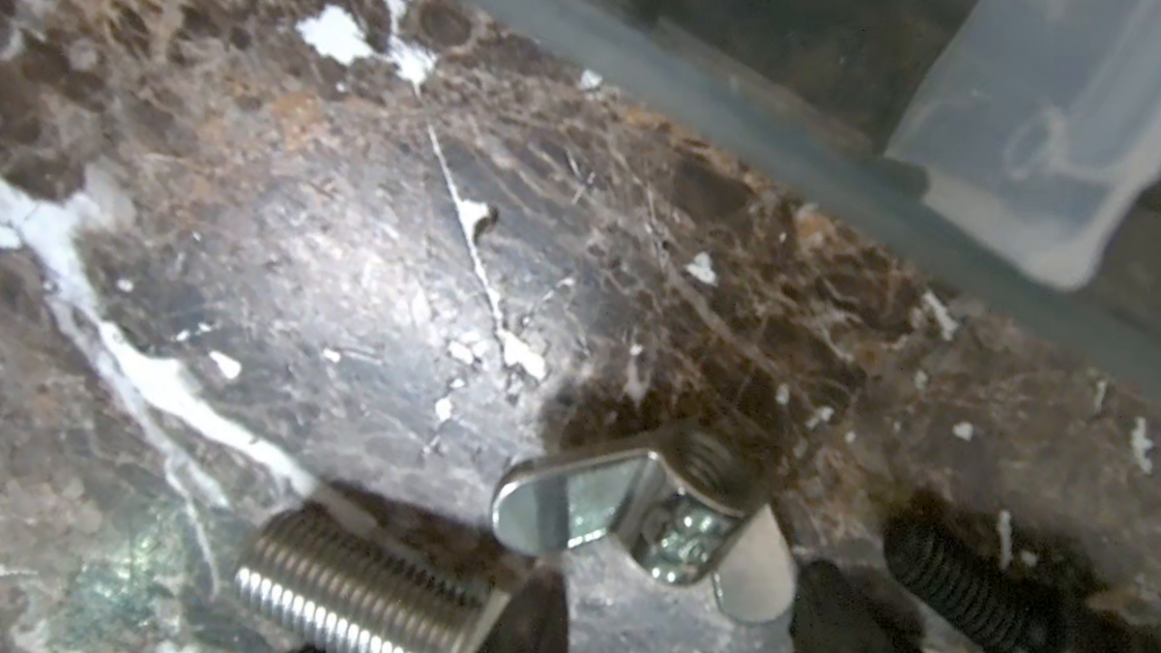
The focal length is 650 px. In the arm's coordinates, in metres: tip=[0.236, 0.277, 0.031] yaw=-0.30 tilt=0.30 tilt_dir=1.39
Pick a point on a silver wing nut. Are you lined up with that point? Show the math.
Silver wing nut: at (638, 518)
Spot straight below the gripper: (684, 580)
Gap right in the picture ≈ -0.007 m
Gap up in the picture ≈ 0.008 m
Picture right, in the arm's axes = (cos(yaw), sin(yaw)) = (cos(-0.30), sin(-0.30)) = (0.955, -0.296)
Picture up, in the arm's axes = (-sin(yaw), cos(yaw)) = (0.296, 0.955)
Move = gap right × picture right + gap up × picture up = -0.007 × (0.955, -0.296) + 0.008 × (0.296, 0.955) = (-0.004, 0.010) m
Target = tip + move = (0.236, 0.277) + (-0.004, 0.010) = (0.232, 0.287) m
Length of the move = √((-0.004)² + 0.010²) = 0.011 m
Lined up (within 0.02 m)? 0.011 < 0.02, so yes
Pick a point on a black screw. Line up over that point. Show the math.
Black screw: at (975, 601)
Spot straight below the gripper: (684, 580)
Gap right in the picture ≈ 0.047 m
Gap up in the picture ≈ -0.005 m
Picture right, in the arm's axes = (cos(yaw), sin(yaw)) = (cos(-0.30), sin(-0.30)) = (0.955, -0.296)
Picture up, in the arm's axes = (-sin(yaw), cos(yaw)) = (0.296, 0.955)
Move = gap right × picture right + gap up × picture up = 0.047 × (0.955, -0.296) + (-0.005) × (0.296, 0.955) = (0.043, -0.019) m
Target = tip + move = (0.236, 0.277) + (0.043, -0.019) = (0.279, 0.258) m
Length of the move = √(0.043² + (-0.019)²) = 0.047 m
Already lined up (within 0.02 m)? 0.047 ≥ 0.02, so no
